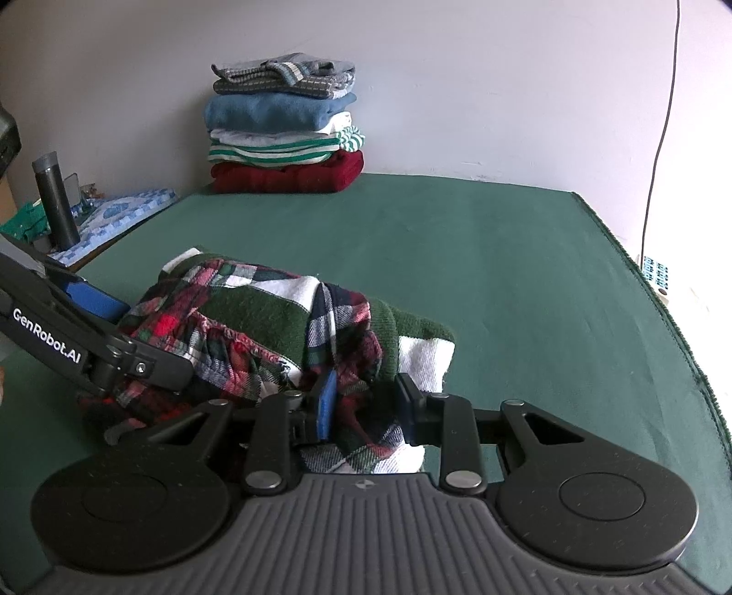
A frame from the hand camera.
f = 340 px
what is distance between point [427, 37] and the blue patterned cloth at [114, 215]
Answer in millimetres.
Around 743 mm.
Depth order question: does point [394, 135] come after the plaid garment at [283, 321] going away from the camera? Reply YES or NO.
YES.
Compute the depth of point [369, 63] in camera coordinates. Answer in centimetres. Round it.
Around 53 cm.
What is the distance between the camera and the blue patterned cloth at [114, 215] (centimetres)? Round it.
Around 59 cm.
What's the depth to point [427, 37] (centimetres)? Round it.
Around 47 cm.
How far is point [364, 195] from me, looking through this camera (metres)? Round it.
Around 0.53 m.
